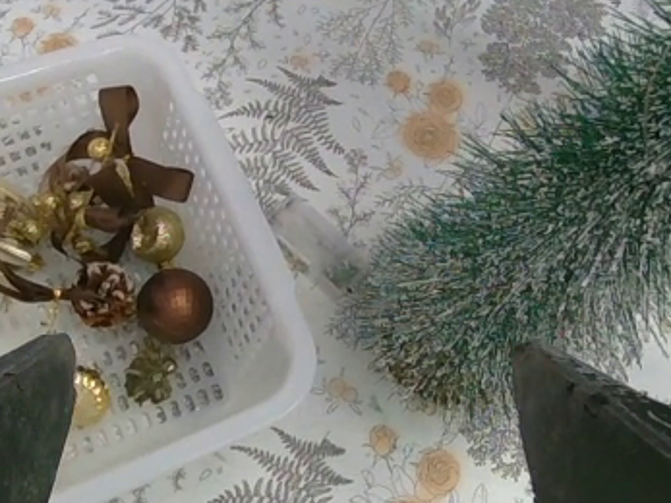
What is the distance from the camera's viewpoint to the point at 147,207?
466 millimetres

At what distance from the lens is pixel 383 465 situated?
475 mm

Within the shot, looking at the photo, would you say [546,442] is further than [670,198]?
No

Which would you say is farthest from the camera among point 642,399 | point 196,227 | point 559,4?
point 559,4

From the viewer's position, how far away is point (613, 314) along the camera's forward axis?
332 millimetres

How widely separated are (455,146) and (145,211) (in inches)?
9.67

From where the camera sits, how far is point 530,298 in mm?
345

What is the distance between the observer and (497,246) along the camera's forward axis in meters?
0.335

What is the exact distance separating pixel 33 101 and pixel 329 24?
26.4cm

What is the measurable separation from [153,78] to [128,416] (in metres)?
0.213

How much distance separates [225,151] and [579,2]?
391mm

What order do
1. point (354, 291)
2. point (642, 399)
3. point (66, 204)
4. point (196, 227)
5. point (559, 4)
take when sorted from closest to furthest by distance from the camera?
point (642, 399), point (66, 204), point (196, 227), point (354, 291), point (559, 4)

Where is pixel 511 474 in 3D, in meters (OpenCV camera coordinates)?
(0.111, 0.141, 0.481)

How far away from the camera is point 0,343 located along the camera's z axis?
0.477 metres

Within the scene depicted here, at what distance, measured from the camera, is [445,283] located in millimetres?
380

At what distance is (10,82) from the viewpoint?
0.447 m

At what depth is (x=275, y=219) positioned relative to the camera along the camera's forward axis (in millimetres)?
541

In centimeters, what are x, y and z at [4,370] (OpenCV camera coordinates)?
(-5.3, 1.9, 11.7)

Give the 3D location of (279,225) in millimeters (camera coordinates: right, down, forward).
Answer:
(-41, -19, 539)

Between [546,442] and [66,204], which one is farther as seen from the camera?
[66,204]

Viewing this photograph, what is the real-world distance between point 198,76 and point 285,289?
255 mm

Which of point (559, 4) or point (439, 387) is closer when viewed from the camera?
point (439, 387)

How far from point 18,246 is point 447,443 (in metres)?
0.295
